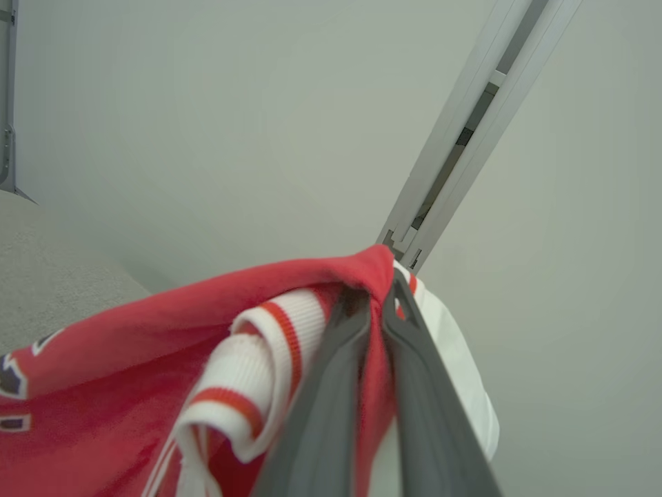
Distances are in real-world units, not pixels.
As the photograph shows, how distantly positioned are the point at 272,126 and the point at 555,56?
41.6cm

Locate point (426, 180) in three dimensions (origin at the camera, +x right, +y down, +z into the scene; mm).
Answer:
(140, -99, 485)

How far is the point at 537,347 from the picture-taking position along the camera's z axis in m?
0.463

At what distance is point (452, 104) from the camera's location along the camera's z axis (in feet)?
1.449

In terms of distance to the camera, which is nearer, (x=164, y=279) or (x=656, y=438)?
(x=656, y=438)

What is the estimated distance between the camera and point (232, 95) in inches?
23.43

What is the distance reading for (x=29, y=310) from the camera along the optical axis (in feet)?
1.110

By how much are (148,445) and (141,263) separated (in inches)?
30.61

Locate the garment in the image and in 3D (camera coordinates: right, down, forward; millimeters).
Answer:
(132, 386), at (-77, 54, 139)

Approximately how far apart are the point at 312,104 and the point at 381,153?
0.445ft

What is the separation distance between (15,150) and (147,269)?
543 mm

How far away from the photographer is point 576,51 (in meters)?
0.361

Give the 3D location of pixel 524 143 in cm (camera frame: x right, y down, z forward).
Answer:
(24.8, -13.4, 41.1)

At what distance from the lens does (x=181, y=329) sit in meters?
0.119

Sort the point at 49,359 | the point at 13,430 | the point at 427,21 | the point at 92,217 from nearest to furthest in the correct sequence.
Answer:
1. the point at 49,359
2. the point at 13,430
3. the point at 427,21
4. the point at 92,217

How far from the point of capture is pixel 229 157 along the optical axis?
24.82 inches

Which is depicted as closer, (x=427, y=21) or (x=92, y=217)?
(x=427, y=21)

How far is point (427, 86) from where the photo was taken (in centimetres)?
44.9
